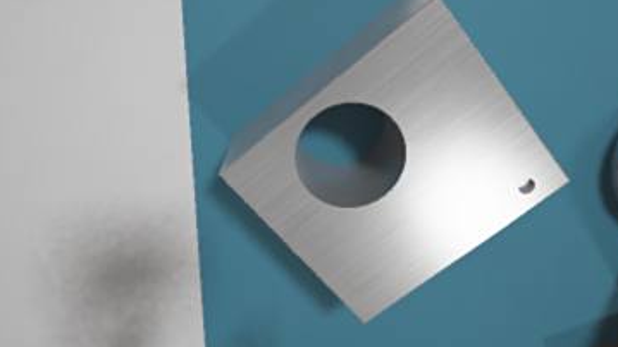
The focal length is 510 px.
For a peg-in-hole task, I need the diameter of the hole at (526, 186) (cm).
0.7cm.
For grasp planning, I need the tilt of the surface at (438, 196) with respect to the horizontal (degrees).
0°.
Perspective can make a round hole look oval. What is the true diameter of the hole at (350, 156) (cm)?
4.3cm.
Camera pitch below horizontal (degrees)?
69°.
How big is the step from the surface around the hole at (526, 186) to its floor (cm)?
0.4cm.
